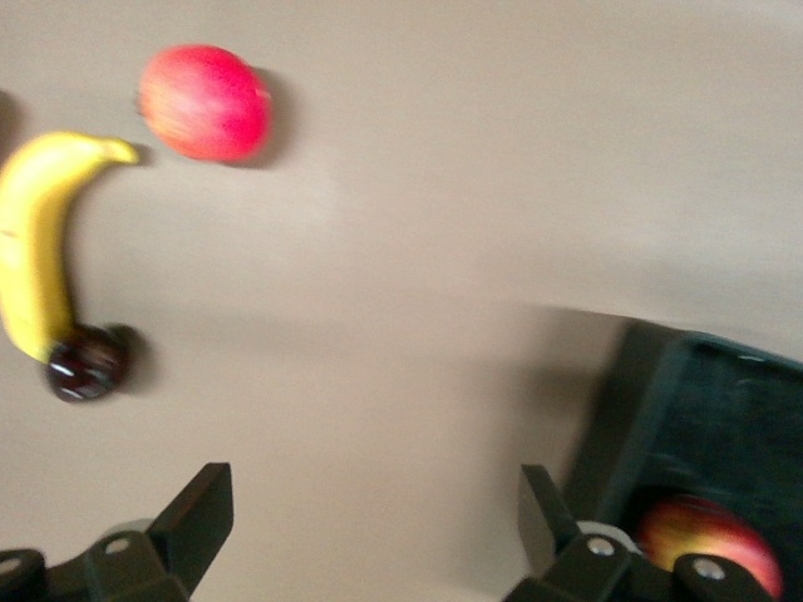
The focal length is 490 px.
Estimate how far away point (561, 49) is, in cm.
33.8
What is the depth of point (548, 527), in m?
0.117
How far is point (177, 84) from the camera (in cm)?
30.0
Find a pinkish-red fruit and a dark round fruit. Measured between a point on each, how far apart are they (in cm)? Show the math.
Pinkish-red fruit: at (205, 102), depth ≈ 30.2 cm
Dark round fruit: at (85, 361), depth ≈ 36.0 cm
Difference across the image ≈ 20.4 cm
Depth difference = 36.0 - 30.2 = 5.8 cm
Straight-line distance = √(difference across the image² + depth difference²) = √(20.4² + 5.8²) = 21.2 cm
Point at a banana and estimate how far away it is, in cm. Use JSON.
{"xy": [40, 240], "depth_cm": 37.5}
